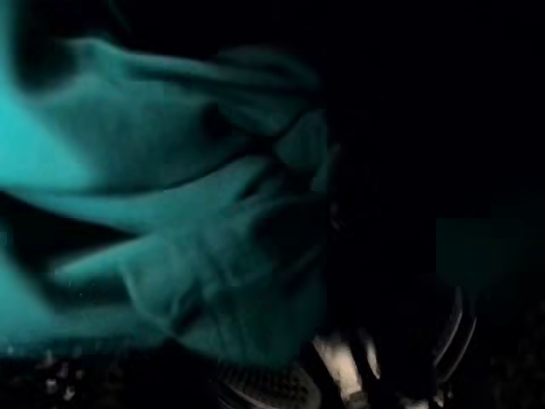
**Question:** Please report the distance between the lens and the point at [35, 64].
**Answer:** 6.0 cm

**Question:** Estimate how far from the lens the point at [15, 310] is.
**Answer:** 6.6 cm

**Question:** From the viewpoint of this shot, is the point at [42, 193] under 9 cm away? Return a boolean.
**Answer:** True

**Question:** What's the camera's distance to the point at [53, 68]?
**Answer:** 6.2 cm

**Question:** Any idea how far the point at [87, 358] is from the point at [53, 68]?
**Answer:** 7.4 cm

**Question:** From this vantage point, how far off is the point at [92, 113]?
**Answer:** 6.4 cm

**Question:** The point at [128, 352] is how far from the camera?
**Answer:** 7.7 cm

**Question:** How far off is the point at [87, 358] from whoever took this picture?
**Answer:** 7.3 cm

